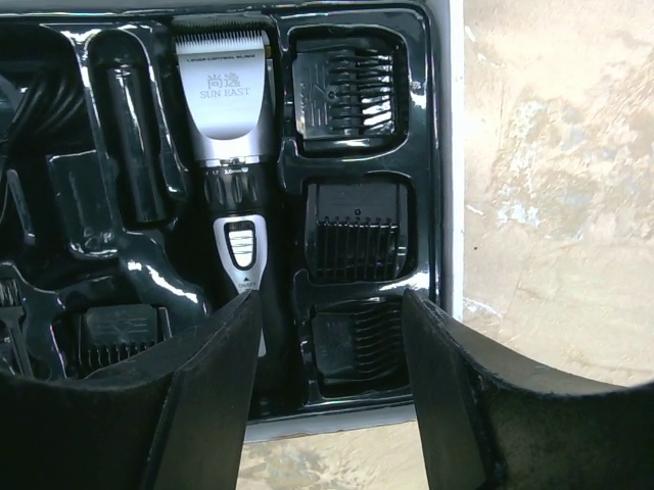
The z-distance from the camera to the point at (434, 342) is 10 cm.
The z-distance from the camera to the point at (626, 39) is 23 cm.
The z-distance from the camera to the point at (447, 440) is 9 cm.
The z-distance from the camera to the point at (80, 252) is 20 cm.
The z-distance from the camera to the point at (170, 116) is 17 cm.
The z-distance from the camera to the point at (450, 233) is 19 cm.
